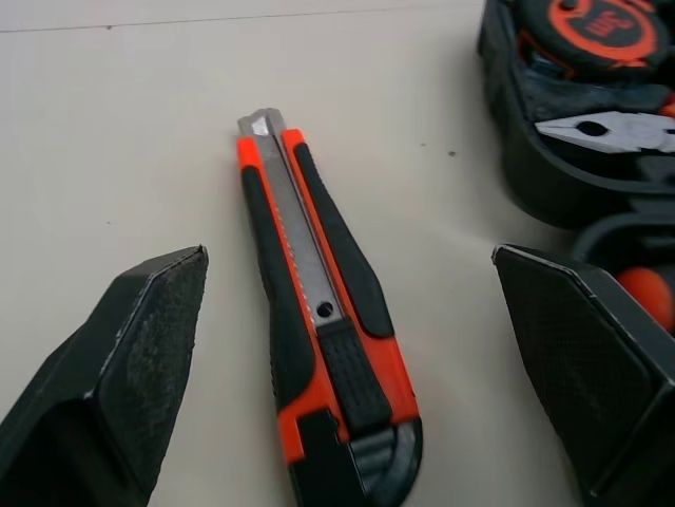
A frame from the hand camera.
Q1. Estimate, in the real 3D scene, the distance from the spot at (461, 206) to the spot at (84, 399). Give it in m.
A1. 0.136 meters

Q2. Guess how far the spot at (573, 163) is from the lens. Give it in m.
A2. 0.151 meters

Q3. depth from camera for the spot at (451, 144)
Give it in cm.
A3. 17.6 centimeters

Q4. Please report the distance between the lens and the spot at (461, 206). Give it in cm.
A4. 15.7 centimeters

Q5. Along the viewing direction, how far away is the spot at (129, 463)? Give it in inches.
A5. 2.4 inches

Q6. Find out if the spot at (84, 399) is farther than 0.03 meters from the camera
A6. yes

